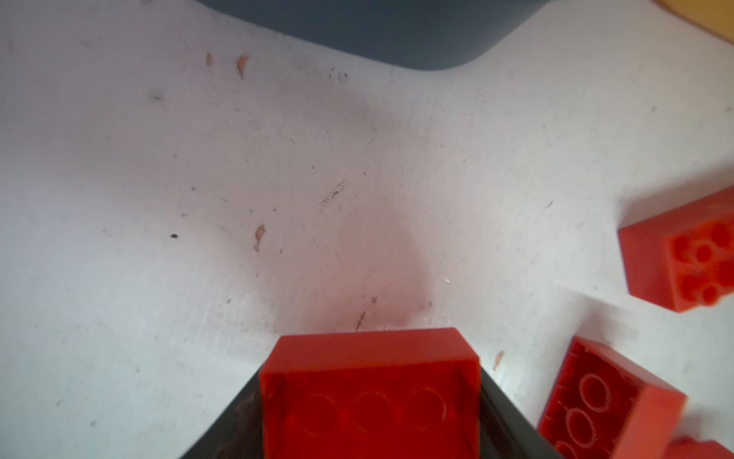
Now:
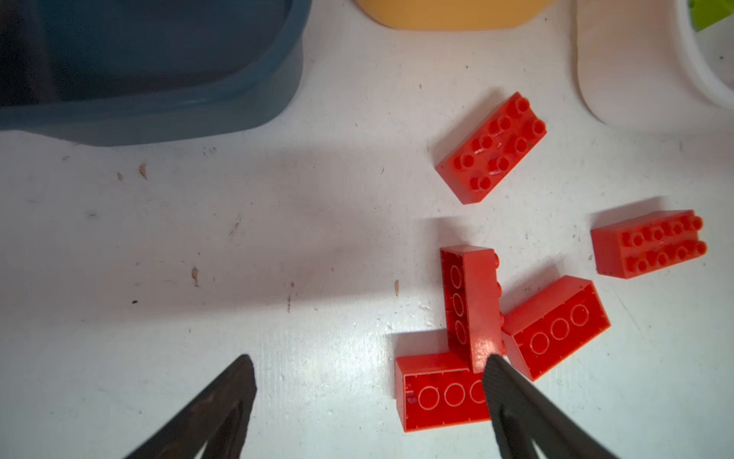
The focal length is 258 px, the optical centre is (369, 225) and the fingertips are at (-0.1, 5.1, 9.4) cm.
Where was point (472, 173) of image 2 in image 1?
[694, 270]
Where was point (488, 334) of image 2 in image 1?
out of view
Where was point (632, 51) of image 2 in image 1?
out of view
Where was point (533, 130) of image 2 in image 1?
out of view
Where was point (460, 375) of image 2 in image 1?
out of view
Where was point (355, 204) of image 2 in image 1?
[495, 233]
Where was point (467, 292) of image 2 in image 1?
[625, 434]
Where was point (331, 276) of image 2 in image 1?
[425, 311]
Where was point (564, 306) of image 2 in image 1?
out of view
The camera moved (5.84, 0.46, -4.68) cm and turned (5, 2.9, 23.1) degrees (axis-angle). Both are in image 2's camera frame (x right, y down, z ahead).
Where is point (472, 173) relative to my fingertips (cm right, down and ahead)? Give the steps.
Same point in image 1: (694, 270)
Lens distortion: small
Corrected for the turn = (694, 270) rotated by (-5, -2.9, -23.1) degrees = (658, 168)
Disparity in x = 658 - 472 = 186 px
Pixels from centre = 658 - 369 = 289 px
Depth = (focal length * move right - pixels from centre * move ahead) / disparity = (258 * 5.84 - 289 * (-4.68)) / 186 = (1506.72 - (-1352.52)) / 186 = 2859.24 / 186 = 15.4 cm
Right of the camera: about 6.2 cm
Down from the camera: about -2.9 cm
From the fingertips = (right, down, depth) - fingertips = (6.2, -2.9, 15.4) - (-0.1, 5.1, 9.4) = (6.3, -8.0, 6.0) cm
Between the fingers? no
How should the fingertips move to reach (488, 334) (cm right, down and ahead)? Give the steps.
Same point in image 1: out of view, so can't triangulate
Estimated depth: about 14.4 cm
Right of the camera: about 6.7 cm
Down from the camera: about 5.7 cm
From the fingertips = (right, down, depth) - fingertips = (6.7, 5.7, 14.4) - (-0.1, 5.1, 9.4) = (6.8, 0.6, 5.0) cm
Between the fingers? no
